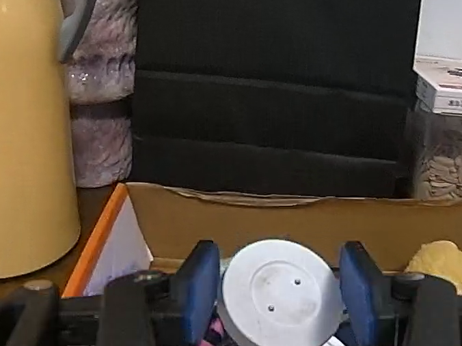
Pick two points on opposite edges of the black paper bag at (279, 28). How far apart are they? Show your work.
True span ≈ 24.9 cm
Edge pixels: (139, 16), (414, 41)
Span in pixels = √((414 - 139)² + (41 - 16)²) = 276 px
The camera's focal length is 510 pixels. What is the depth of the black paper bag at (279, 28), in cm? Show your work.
Depth = focal length × true span / span in pixels = 510 × 24.9 / 276 = 46.0 cm
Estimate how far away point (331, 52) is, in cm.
44.8
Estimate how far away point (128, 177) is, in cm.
51.8
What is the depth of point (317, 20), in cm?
44.1
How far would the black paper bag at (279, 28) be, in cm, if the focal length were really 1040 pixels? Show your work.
Depth = focal length × true span / span in pixels = 1040 × 24.9 / 276 = 93.8 cm
